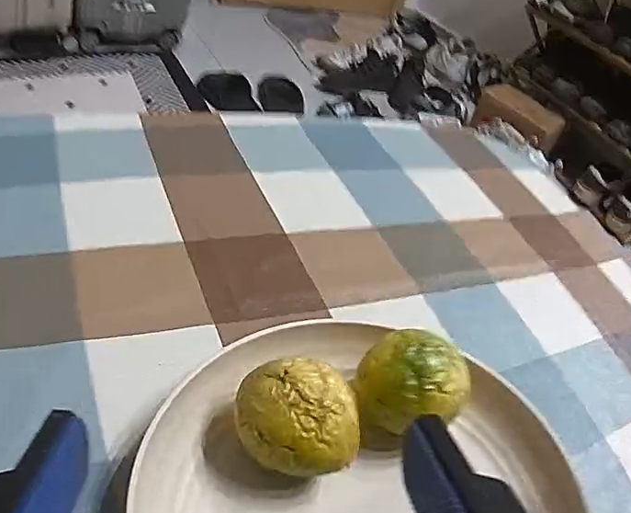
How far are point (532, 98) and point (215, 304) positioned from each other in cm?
160.0

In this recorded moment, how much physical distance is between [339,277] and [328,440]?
0.144 m

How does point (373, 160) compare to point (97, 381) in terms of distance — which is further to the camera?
point (373, 160)

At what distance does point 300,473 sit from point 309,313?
0.116m

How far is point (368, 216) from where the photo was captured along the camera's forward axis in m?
0.386

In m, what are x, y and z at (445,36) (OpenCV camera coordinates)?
(0.551, -0.896, 2.159)

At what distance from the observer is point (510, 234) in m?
0.421

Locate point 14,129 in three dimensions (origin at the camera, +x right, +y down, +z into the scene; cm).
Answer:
(-21.4, -9.4, 35.8)

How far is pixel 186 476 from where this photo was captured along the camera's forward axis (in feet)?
0.665

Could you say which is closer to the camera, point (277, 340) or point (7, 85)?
point (277, 340)

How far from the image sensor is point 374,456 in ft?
0.786

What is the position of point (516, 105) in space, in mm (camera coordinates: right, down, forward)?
(585, -431, 1515)

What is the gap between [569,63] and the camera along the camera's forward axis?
5.255 ft

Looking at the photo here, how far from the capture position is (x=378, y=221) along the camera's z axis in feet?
1.262

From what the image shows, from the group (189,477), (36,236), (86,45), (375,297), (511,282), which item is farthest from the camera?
(86,45)

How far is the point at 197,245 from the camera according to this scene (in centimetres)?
31.7

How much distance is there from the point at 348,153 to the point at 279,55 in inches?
57.79

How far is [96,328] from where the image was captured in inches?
10.01

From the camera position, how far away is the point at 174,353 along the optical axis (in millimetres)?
257

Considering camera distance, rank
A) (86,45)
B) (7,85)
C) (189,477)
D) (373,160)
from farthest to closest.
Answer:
1. (86,45)
2. (7,85)
3. (373,160)
4. (189,477)

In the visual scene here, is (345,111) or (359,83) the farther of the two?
(359,83)

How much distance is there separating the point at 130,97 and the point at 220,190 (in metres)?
1.099

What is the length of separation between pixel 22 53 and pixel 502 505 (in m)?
1.668
